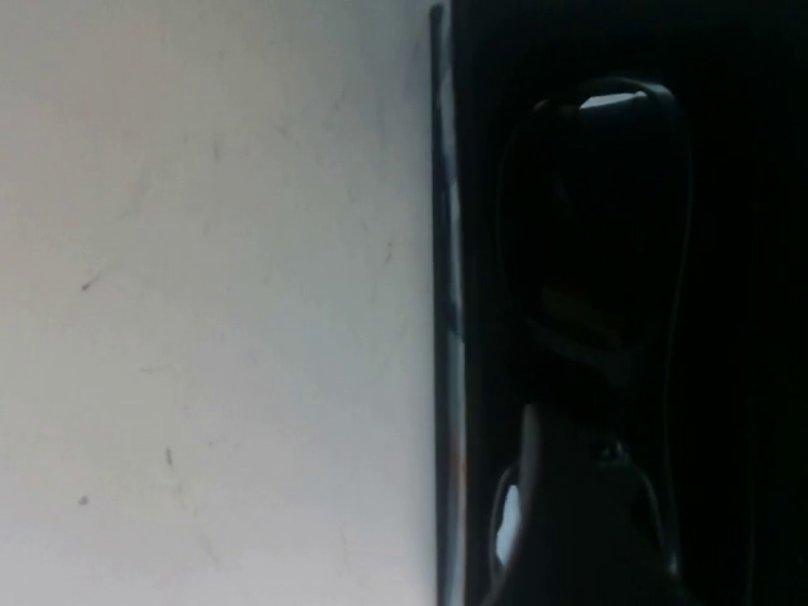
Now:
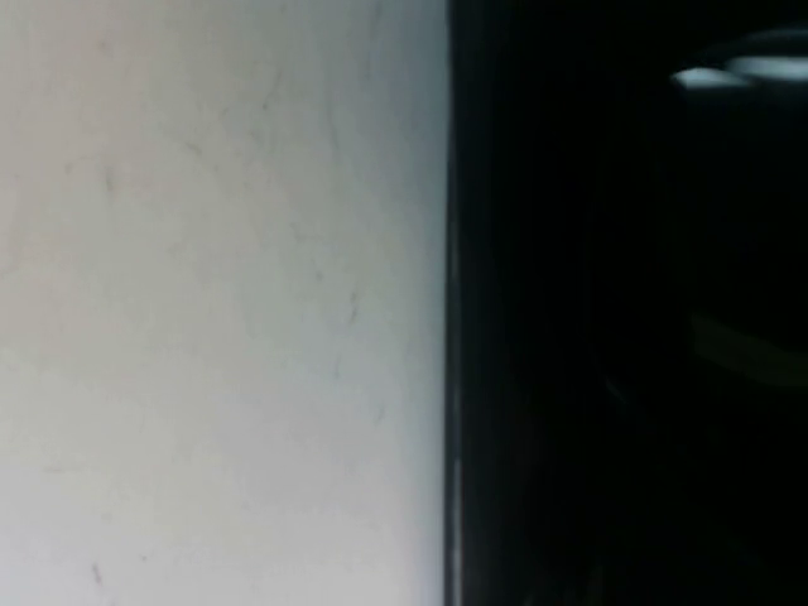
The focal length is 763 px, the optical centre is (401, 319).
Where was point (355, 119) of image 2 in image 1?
[397, 120]
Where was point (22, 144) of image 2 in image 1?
[150, 120]
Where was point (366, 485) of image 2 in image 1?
[384, 385]
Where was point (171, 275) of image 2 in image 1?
[253, 222]
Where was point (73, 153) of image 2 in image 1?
[190, 129]
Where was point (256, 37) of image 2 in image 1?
[333, 59]
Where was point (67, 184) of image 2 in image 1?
[182, 151]
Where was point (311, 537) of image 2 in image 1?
[338, 425]
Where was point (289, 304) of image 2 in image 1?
[339, 248]
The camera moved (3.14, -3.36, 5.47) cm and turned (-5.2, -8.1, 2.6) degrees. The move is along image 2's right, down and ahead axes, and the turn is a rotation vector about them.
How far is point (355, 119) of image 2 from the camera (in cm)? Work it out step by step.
In image 1: (397, 120)
Lens distortion: small
With the camera's turn undone = (397, 120) rotated by (5.2, 8.1, -2.6) degrees = (496, 40)
Disparity in x = 496 - 355 = 141 px
Pixels from centre = 496 - 401 = 95 px
Depth = (focal length · move right - pixels from centre · move ahead) / disparity = (763 · 3.14 - 95 · 5.47) / 141 = (2395.82 - 519.65) / 141 = 1876.17 / 141 = 13.3 cm
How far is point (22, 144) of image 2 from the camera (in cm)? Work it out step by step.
In image 1: (150, 120)
Lens distortion: small
With the camera's turn undone = (150, 120) rotated by (5.2, 8.1, -2.6) degrees = (250, 62)
Disparity in x = 250 - 22 = 228 px
Pixels from centre = 250 - 401 = -151 px
Depth = (focal length · move right - pixels from centre · move ahead) / disparity = (763 · 3.14 - (-151) · 5.47) / 228 = (2395.82 - (-825.97)) / 228 = 3221.79 / 228 = 14.1 cm
